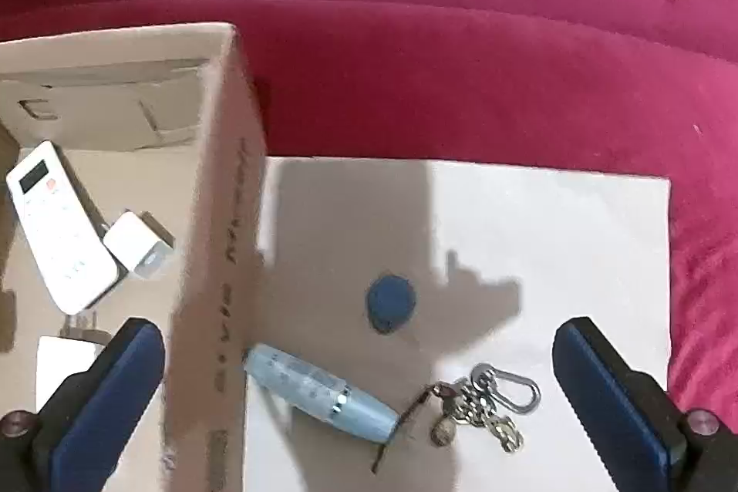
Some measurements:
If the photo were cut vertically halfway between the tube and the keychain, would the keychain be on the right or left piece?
right
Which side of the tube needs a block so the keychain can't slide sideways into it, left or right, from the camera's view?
right
